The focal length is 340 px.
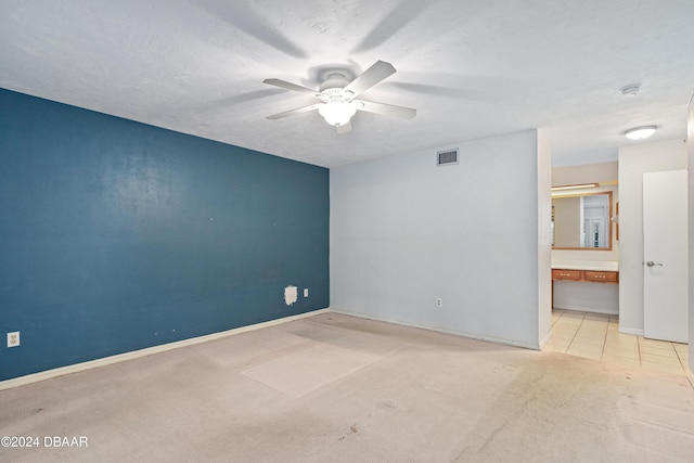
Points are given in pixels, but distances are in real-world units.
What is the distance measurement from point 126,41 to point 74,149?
1.73 metres

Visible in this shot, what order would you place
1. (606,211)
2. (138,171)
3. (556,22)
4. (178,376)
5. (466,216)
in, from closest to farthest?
1. (556,22)
2. (178,376)
3. (138,171)
4. (466,216)
5. (606,211)

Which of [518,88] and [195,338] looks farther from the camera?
[195,338]

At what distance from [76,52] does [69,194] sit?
1536 mm

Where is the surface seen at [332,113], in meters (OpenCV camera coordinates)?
(-0.12, -0.93, 2.65)

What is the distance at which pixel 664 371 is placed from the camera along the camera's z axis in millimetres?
3191

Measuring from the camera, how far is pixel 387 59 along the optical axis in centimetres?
234

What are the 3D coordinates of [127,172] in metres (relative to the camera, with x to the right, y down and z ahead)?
(-2.34, -0.62, 3.60)

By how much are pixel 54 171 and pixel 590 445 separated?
4740 mm

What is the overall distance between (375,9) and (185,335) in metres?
3.92

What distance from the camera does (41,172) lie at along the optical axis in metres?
3.08

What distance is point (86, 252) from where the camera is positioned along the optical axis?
331 cm

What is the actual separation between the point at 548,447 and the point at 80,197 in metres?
4.33

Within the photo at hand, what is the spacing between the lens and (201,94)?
2936 millimetres

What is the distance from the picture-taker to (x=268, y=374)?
3.13m

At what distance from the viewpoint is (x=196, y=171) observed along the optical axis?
4.20 metres

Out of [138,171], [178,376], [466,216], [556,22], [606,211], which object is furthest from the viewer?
[606,211]

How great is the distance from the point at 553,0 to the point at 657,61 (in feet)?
4.02

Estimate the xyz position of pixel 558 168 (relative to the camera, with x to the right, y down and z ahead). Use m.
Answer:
(3.73, -1.11, 5.94)

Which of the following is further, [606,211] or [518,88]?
[606,211]

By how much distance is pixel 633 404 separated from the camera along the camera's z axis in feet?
8.36

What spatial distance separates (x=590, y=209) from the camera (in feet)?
18.9

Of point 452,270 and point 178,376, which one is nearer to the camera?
point 178,376
